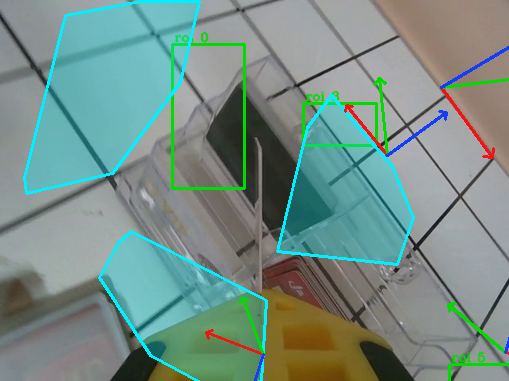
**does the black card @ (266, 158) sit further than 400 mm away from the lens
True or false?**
false

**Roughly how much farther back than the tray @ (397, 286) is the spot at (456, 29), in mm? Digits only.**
103

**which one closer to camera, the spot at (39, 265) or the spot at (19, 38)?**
spot at (39, 265)

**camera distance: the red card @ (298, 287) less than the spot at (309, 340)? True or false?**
false

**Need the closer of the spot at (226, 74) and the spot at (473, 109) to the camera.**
spot at (226, 74)

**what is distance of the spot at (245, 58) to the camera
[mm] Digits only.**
305

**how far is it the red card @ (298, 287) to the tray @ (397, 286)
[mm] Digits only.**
155

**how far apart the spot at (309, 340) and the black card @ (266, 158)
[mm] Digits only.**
117

